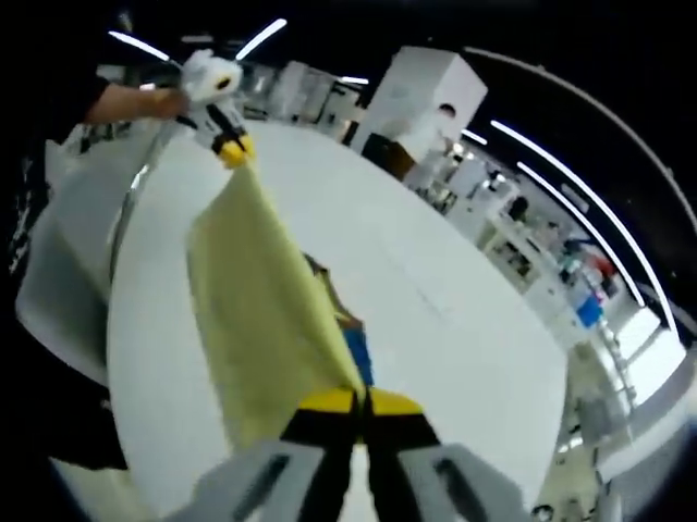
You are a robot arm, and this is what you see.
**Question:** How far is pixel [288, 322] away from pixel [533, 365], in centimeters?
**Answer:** 67.9

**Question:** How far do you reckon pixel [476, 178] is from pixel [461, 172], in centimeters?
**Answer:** 18.9

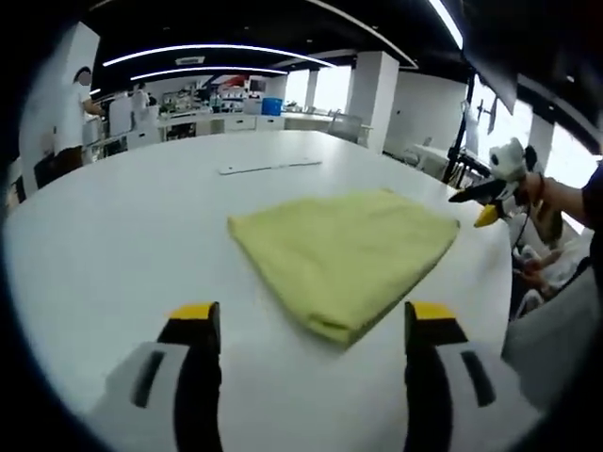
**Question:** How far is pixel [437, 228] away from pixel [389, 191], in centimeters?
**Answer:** 15.3

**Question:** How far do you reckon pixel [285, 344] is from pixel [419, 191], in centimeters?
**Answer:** 53.1

